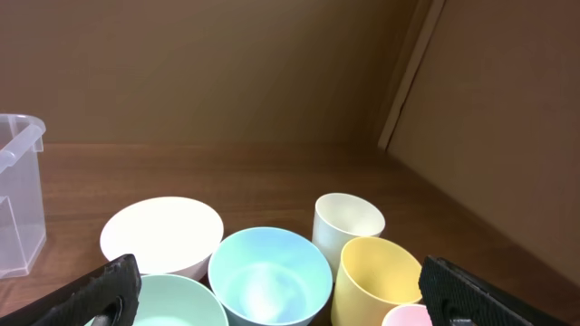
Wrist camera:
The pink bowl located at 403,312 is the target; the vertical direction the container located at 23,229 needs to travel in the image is down.
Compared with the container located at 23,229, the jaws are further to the right in the image.
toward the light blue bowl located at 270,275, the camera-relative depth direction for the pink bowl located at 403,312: farther
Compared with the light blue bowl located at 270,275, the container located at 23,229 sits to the left in the photo.
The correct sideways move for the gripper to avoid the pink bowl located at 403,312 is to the left.
